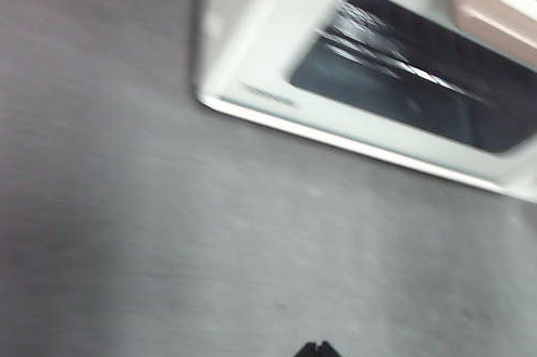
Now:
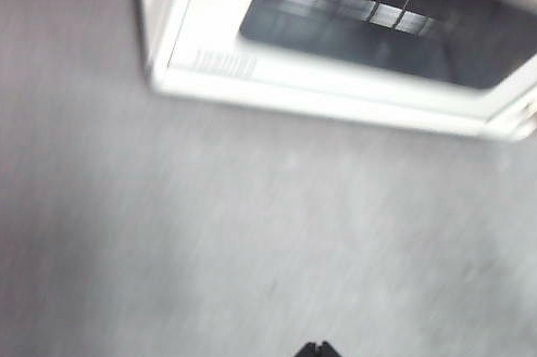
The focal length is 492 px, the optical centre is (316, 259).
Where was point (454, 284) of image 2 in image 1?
[453, 330]
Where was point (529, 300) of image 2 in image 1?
[523, 355]
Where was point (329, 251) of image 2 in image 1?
[338, 279]
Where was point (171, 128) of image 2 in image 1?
[209, 144]
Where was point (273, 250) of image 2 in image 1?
[286, 270]
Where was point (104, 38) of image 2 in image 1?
[161, 54]
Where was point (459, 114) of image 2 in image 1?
[478, 169]
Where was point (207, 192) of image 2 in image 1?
[233, 208]
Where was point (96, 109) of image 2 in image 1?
[144, 117]
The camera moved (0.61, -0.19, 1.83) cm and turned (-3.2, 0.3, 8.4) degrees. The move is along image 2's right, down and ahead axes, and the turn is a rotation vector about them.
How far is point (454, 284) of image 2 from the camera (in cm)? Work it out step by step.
In image 1: (453, 330)
Lens distortion: small
With the camera's turn undone = (453, 330) rotated by (3.2, -0.3, -8.4) degrees = (456, 282)
Parallax in x = 456 - 454 = 2 px, too small to triangulate
Depth by eye ≈ 43.1 cm
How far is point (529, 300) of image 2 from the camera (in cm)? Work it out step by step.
In image 1: (523, 355)
Lens distortion: small
With the camera's turn undone = (523, 355) rotated by (3.2, -0.3, -8.4) degrees = (528, 296)
Parallax in y = 296 - 300 = -4 px, too small to triangulate
Depth by eye ≈ 47.0 cm
